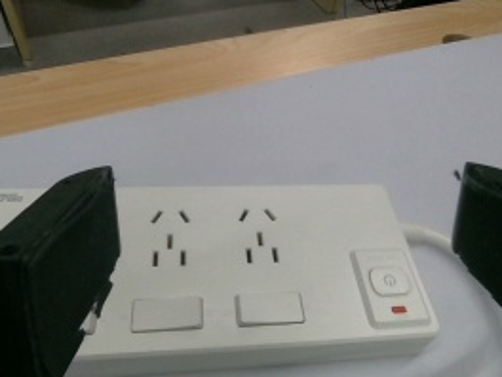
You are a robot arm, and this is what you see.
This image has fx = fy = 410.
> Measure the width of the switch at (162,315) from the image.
12 millimeters.
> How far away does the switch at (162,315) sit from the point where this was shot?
174 millimeters.
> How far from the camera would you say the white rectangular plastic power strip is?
191 millimeters.
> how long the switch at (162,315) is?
29 millimeters.
